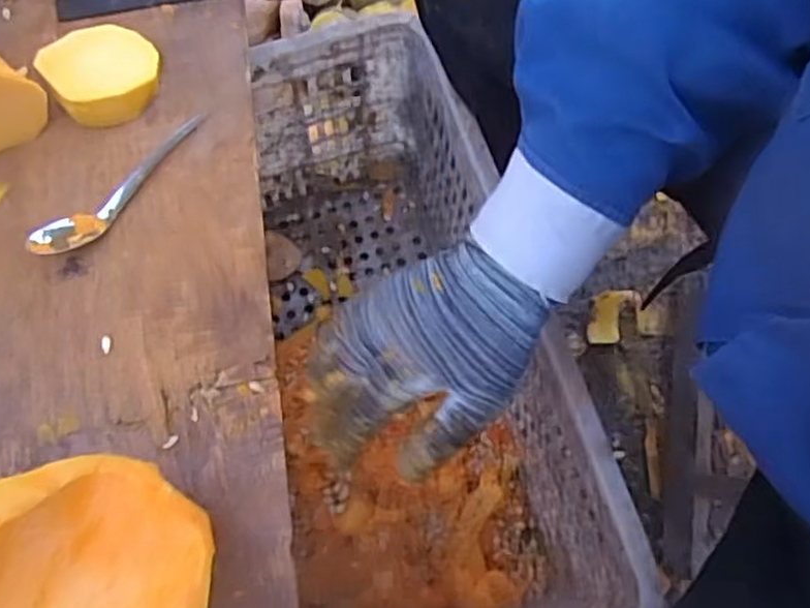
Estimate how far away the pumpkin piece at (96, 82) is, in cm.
53.1
